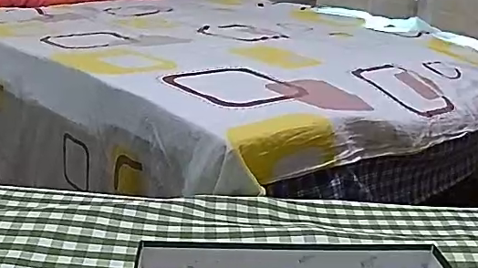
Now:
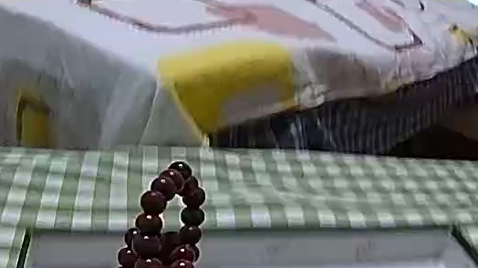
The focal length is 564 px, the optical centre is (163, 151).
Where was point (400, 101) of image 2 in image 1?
[434, 159]
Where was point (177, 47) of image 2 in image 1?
[242, 120]
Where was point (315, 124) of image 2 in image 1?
[352, 178]
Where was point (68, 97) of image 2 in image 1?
[158, 156]
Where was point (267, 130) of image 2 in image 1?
[312, 183]
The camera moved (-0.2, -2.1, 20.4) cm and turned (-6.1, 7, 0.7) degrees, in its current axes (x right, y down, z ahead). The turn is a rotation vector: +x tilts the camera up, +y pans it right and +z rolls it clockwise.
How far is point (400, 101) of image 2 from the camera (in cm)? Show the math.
In image 1: (434, 159)
Lens distortion: too large to triangulate
Estimated depth ≈ 101.5 cm
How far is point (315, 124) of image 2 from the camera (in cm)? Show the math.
In image 1: (352, 178)
Lens distortion: too large to triangulate
Estimated depth ≈ 76.7 cm
